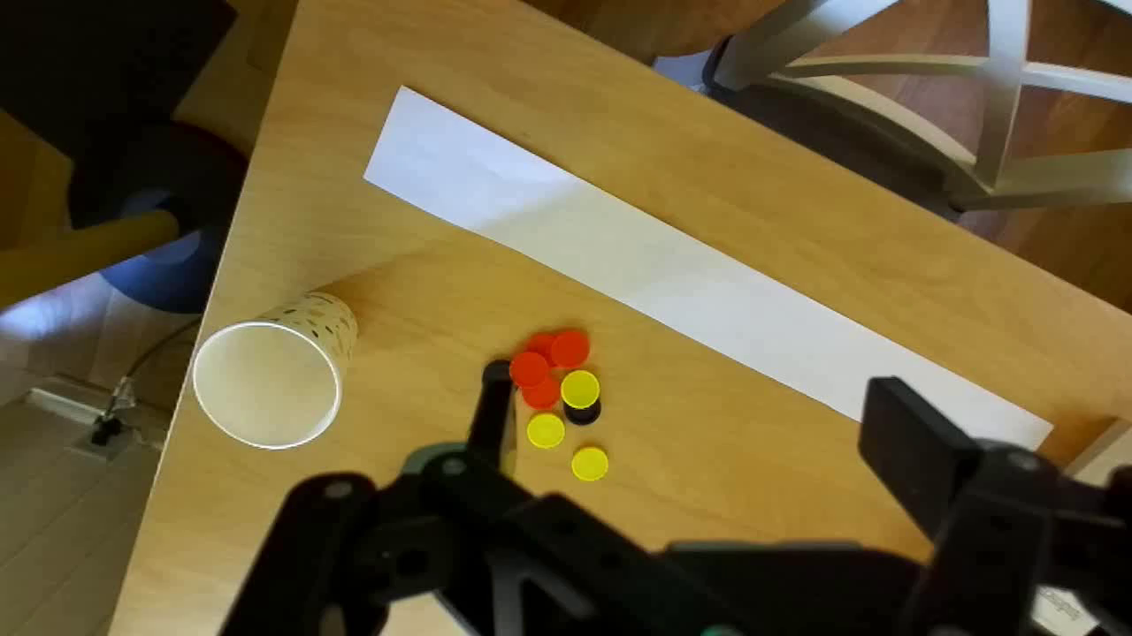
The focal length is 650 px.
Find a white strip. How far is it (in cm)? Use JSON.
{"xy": [446, 164], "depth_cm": 47.7}
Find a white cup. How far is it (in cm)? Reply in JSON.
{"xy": [269, 365], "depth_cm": 44.5}
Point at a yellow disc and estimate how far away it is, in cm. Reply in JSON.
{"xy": [544, 427], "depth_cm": 54.9}
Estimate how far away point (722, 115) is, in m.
0.48
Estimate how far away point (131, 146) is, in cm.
114.8
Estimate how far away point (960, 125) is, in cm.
133.0
